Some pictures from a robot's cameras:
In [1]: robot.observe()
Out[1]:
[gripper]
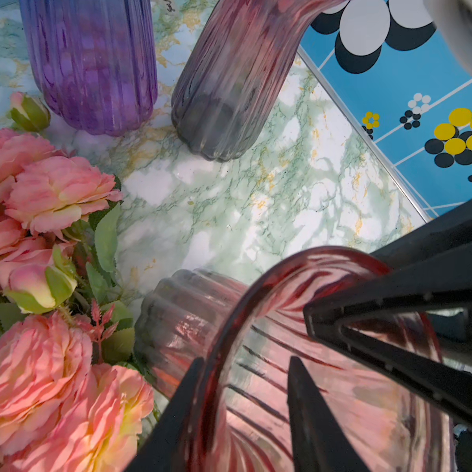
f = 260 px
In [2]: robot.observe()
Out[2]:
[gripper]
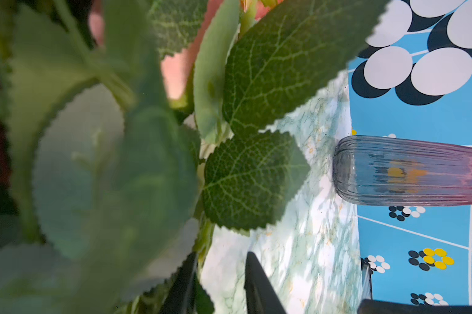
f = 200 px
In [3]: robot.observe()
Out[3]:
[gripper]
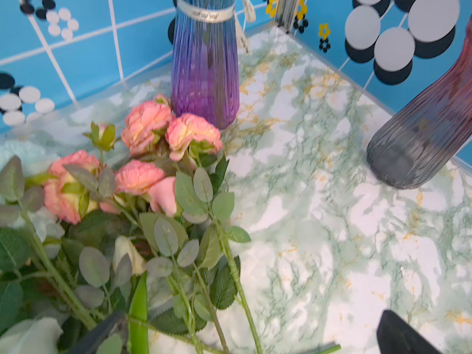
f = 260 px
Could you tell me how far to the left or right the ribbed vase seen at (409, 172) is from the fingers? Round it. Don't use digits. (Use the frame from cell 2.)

Twenty-five centimetres to the right

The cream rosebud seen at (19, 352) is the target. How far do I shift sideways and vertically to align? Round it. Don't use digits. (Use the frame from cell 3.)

Eighteen centimetres to the left; twelve centimetres down

